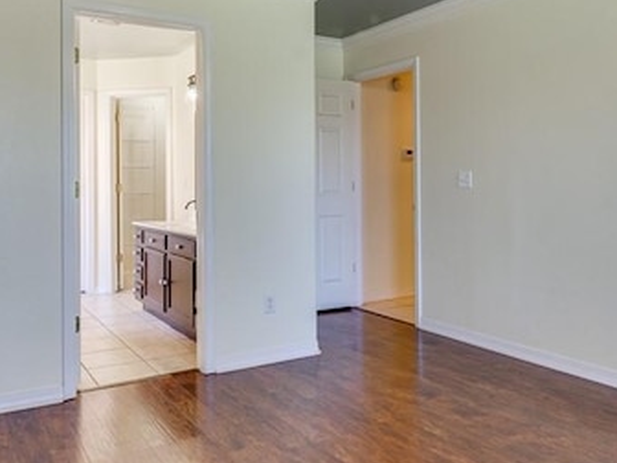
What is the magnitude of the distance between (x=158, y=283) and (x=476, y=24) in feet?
10.2

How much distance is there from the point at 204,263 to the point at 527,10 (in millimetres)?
2572

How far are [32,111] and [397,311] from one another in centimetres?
340

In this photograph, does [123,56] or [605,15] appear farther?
[123,56]

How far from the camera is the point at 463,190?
13.8 ft

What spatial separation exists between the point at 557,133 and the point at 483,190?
66cm

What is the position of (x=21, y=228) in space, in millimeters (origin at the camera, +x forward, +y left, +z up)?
(2981, 1458, 17)

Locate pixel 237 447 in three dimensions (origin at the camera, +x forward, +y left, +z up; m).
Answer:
(2.59, 0.31, -0.93)

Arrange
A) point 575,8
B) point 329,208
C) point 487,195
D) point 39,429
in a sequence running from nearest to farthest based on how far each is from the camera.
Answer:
point 39,429 → point 575,8 → point 487,195 → point 329,208

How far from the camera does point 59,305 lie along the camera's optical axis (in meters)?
3.11

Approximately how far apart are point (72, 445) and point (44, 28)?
205cm

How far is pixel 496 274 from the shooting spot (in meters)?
4.00

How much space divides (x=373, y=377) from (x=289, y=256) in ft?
3.09

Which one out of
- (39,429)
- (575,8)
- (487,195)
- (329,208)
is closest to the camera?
(39,429)

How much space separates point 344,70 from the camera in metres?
5.41

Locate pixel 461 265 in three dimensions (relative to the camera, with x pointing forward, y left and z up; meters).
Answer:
(4.25, -1.10, -0.24)

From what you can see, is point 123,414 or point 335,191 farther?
point 335,191

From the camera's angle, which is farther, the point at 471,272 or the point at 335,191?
the point at 335,191

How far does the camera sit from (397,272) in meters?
5.72

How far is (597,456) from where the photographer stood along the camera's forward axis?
250cm

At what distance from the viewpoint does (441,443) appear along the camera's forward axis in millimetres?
2617

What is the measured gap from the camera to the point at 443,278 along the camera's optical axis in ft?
14.5

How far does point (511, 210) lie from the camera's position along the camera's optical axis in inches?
153
